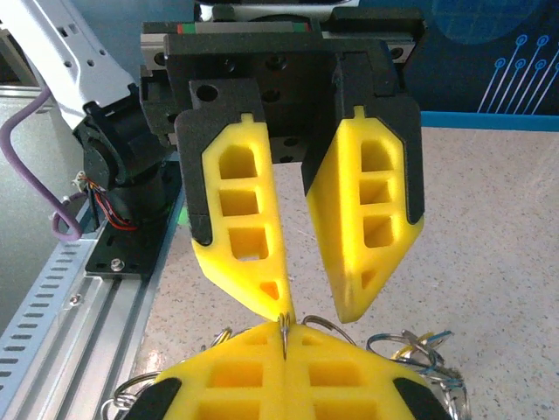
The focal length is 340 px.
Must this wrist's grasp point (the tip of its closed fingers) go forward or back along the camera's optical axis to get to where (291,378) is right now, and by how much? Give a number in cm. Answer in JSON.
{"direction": "back", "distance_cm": 2.9}

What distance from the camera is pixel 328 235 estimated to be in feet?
0.384

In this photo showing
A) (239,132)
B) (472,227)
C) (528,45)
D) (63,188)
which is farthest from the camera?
(528,45)

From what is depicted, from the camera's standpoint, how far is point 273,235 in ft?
0.323

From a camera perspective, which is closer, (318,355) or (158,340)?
(318,355)

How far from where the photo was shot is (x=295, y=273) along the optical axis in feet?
1.236

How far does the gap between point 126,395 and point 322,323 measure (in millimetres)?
180

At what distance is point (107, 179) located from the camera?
1.092 feet

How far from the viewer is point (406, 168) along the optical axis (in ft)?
0.343

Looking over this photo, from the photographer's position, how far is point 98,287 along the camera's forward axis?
0.356 meters

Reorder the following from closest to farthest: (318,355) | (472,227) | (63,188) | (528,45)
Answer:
1. (318,355)
2. (472,227)
3. (63,188)
4. (528,45)

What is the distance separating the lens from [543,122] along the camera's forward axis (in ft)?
2.158

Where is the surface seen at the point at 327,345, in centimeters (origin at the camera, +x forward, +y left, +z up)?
(7.6, -1.0, -2.9)

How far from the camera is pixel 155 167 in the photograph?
374mm

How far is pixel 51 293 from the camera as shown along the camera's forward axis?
1.144 feet

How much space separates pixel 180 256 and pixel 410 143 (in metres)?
0.330

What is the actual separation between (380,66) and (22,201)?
50.3 cm

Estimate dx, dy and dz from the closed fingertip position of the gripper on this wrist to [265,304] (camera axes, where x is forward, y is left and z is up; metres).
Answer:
(0.005, 0.006, 0.008)

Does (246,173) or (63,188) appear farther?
(63,188)

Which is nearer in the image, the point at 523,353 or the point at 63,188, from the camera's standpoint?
the point at 523,353

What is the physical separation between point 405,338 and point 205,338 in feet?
0.613

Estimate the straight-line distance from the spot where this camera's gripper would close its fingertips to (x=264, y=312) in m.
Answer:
0.011

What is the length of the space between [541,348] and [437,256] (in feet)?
0.418

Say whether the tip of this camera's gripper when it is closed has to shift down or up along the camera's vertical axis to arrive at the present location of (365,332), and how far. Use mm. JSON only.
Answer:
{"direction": "down", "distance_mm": 80}

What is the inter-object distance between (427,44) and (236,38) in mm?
612

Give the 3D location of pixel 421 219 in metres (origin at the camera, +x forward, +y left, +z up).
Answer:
(0.105, -0.043, -0.002)

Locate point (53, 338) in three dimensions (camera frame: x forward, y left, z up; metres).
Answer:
(0.315, 0.211, -0.116)
